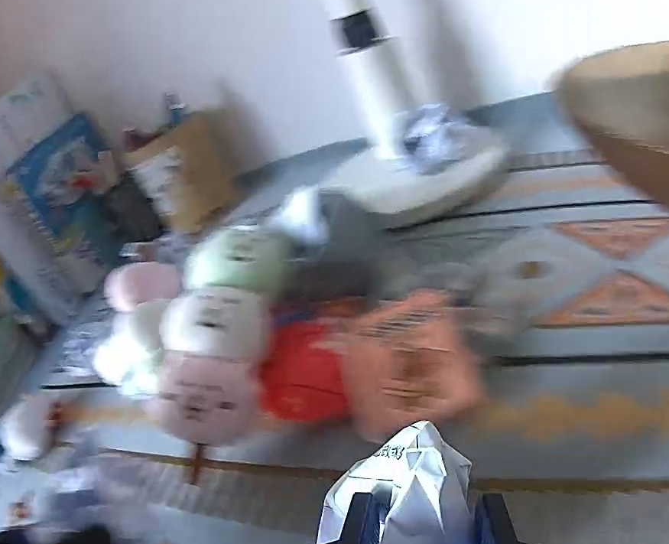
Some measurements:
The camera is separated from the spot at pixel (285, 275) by 9.6 inches.
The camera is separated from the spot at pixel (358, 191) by 14.8 inches.
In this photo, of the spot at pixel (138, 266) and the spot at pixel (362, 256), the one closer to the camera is the spot at pixel (362, 256).
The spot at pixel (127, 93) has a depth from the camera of 21.4 inches.
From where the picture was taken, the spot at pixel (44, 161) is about 20.1 inches away.
